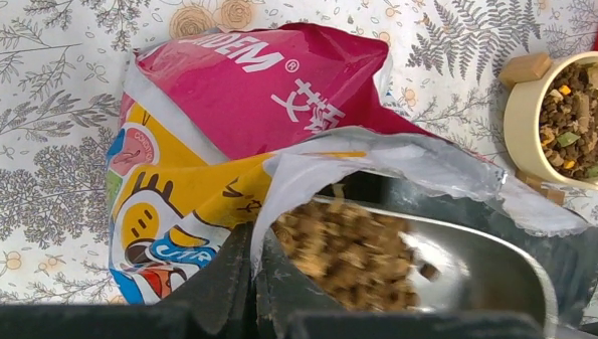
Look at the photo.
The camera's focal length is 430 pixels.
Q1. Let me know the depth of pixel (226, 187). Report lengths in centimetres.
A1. 14.7 cm

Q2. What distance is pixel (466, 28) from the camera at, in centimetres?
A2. 44.6 cm

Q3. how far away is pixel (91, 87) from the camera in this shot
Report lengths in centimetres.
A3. 34.4 cm

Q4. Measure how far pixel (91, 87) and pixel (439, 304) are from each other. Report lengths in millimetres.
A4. 303 mm

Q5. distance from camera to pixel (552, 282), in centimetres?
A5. 19.0 cm

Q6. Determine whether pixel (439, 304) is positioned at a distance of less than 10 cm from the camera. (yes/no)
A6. no

